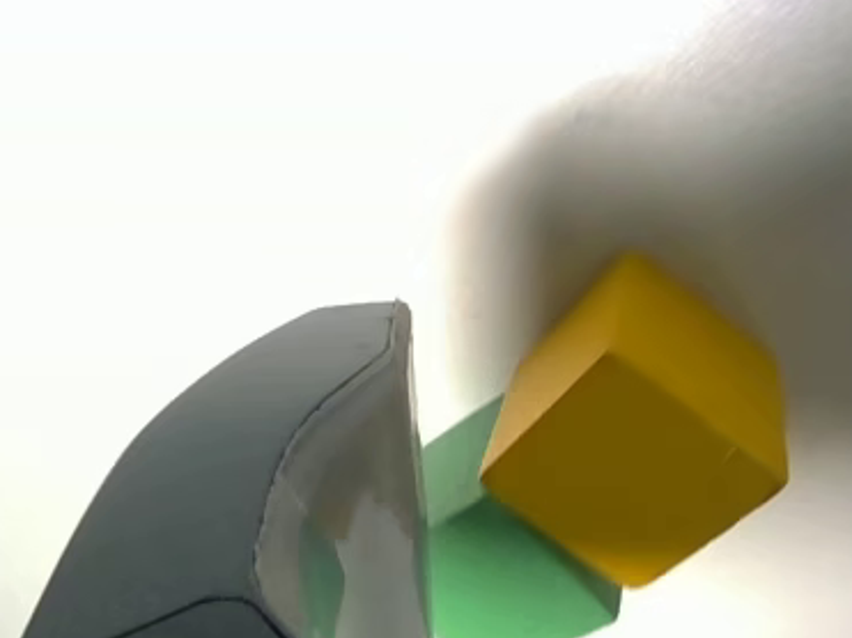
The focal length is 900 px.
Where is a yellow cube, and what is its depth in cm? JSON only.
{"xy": [641, 439], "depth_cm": 15.4}
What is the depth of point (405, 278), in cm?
19.6
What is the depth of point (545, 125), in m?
0.168
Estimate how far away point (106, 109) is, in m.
0.193
